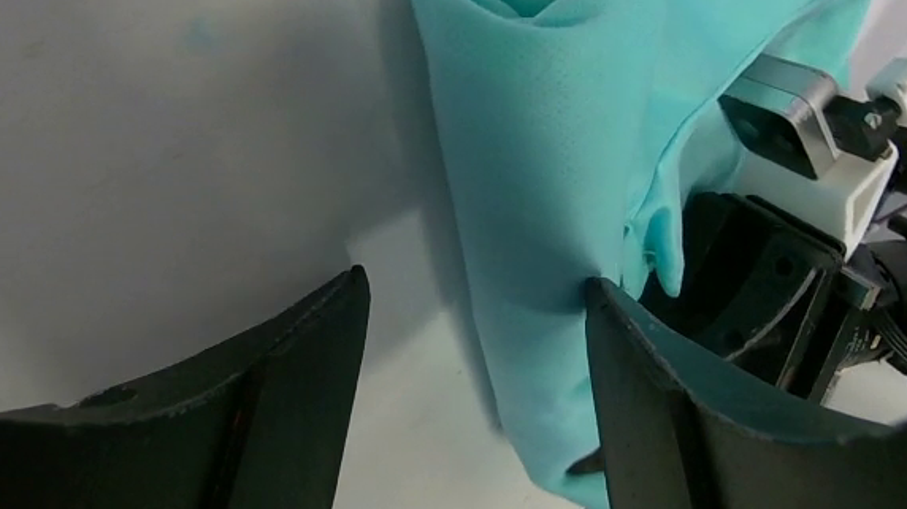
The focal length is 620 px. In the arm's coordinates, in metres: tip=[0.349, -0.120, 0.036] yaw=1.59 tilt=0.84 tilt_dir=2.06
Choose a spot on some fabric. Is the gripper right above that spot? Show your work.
Fabric: at (589, 21)
Spot straight below the gripper: (406, 242)
Offset right in the image ≈ 0.018 m
Offset up in the image ≈ 0.063 m
Image right, in the arm's axes = (cos(yaw), sin(yaw)) = (cos(1.59), sin(1.59)) = (-0.019, 1.000)
Image up, in the arm's axes = (-sin(yaw), cos(yaw)) = (-1.000, -0.019)
Move = offset right × image right + offset up × image up = 0.018 × (-0.019, 1.000) + 0.063 × (-1.000, -0.019) = (-0.063, 0.017) m
New position = tip + move = (0.349, -0.120) + (-0.063, 0.017) = (0.286, -0.103) m
Distance to move = √((-0.063)² + 0.017²) = 0.065 m
Lined up (within 0.02 m)? 0.065 ≥ 0.02, so no
